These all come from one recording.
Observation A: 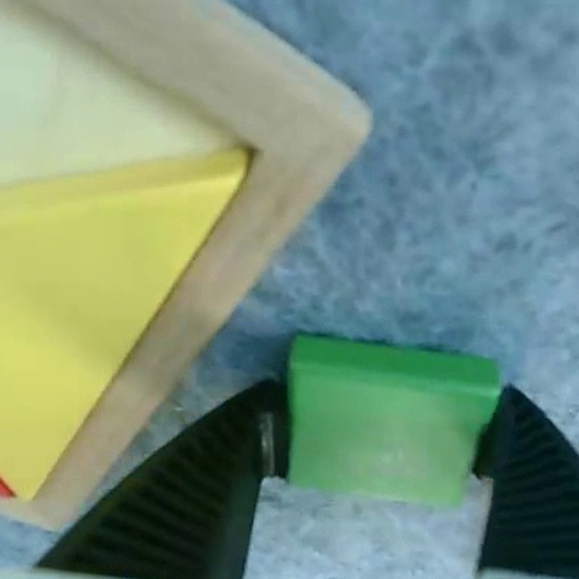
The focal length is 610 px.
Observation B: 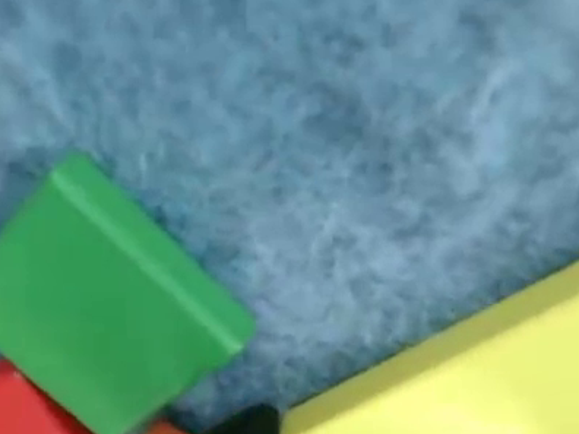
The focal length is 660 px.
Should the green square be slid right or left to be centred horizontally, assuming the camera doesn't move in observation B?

right

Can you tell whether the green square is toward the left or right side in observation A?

right

